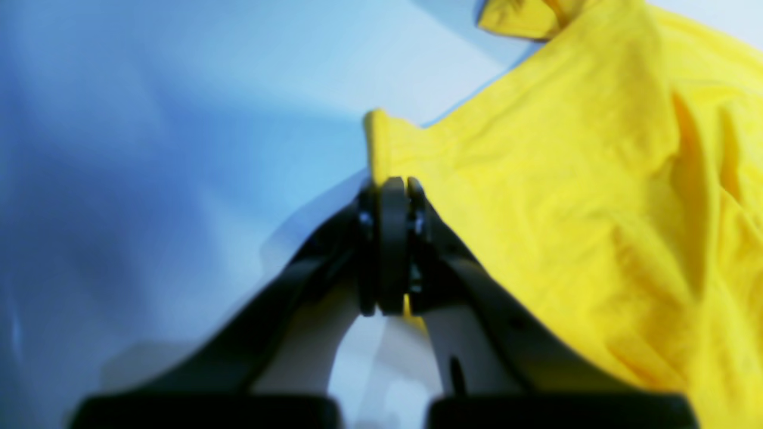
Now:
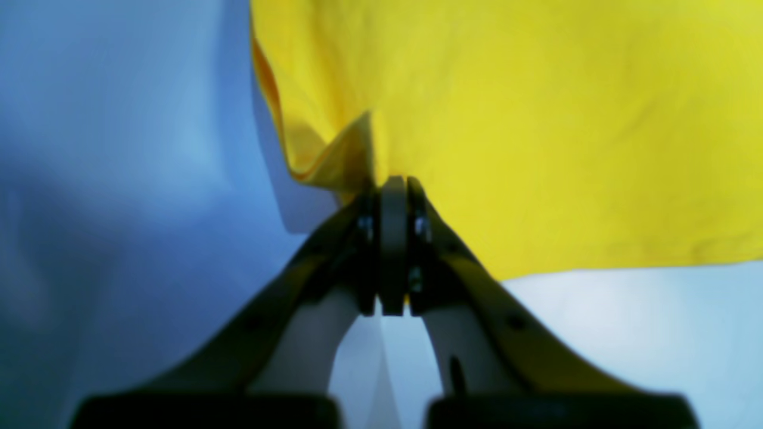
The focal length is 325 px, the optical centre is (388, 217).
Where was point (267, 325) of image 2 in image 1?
on the gripper
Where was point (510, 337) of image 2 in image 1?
on the gripper
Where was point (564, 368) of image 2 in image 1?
on the gripper
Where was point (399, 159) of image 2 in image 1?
hidden
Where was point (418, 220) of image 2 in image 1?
on the gripper
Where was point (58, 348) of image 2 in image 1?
out of view
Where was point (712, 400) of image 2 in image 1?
out of view
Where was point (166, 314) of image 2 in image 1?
out of view
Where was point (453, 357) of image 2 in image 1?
on the gripper
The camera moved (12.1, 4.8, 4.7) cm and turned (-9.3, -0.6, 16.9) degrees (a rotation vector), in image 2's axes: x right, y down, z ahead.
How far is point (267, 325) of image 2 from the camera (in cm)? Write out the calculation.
Same point in image 1: it moves with the camera, so can't triangulate
Depth by eye: about 6.2 cm
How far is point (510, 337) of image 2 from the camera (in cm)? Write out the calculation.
Same point in image 1: it moves with the camera, so can't triangulate
Depth by eye: about 5.9 cm
